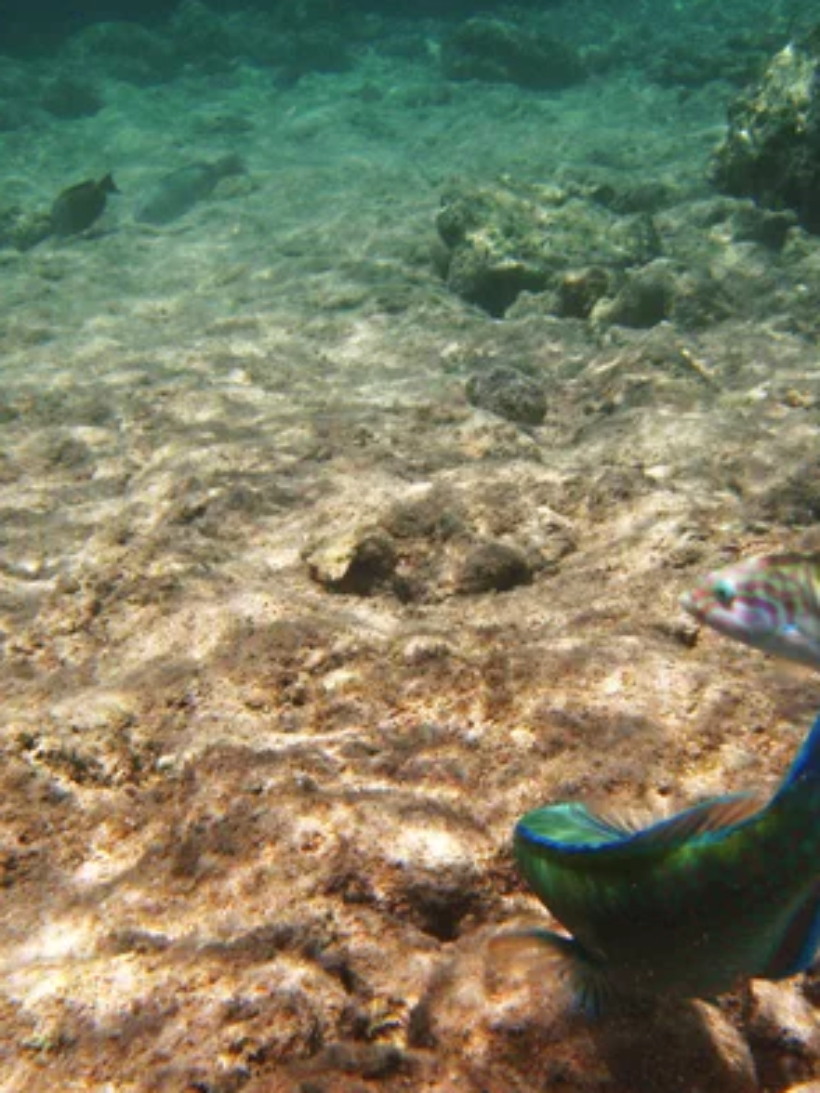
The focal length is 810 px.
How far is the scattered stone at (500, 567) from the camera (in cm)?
389.8
